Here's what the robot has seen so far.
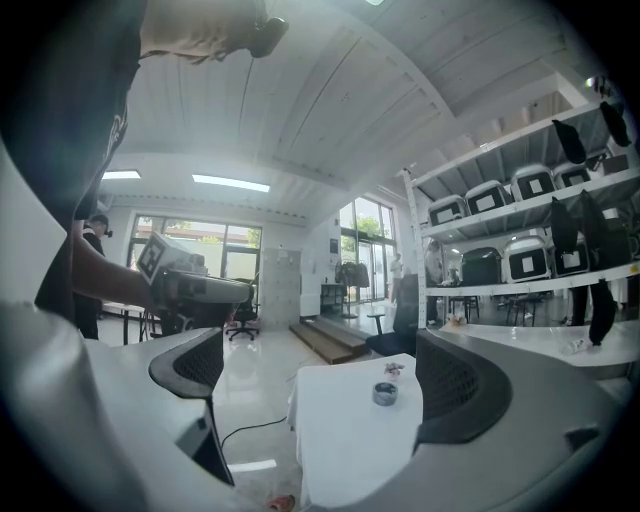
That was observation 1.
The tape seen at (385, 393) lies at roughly 0.4 metres from the camera.
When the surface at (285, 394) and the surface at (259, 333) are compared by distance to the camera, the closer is the surface at (285, 394).
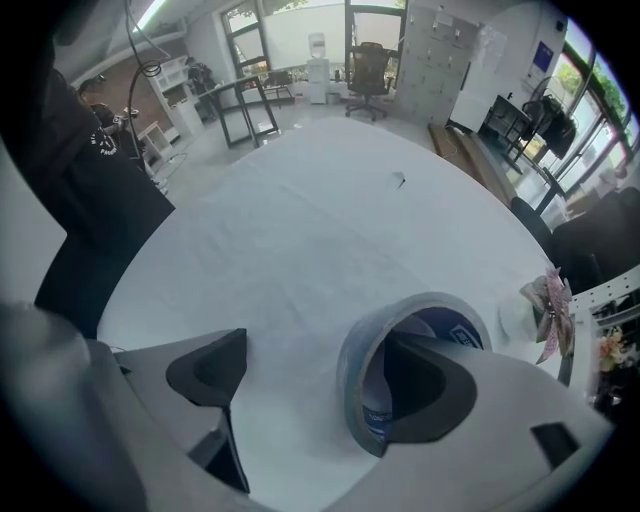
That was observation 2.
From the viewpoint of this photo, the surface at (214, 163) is 1.4 metres away.
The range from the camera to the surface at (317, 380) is 0.1 metres.
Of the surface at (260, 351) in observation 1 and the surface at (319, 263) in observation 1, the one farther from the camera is the surface at (319, 263) in observation 1.
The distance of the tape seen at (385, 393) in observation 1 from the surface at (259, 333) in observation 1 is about 2.9 metres.
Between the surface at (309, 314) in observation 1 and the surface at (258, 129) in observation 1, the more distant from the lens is the surface at (309, 314) in observation 1.
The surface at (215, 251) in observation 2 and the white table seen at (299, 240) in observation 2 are 0.1 metres apart.
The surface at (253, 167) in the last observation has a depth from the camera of 0.2 metres.
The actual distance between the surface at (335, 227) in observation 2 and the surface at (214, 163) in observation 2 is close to 2.1 metres.
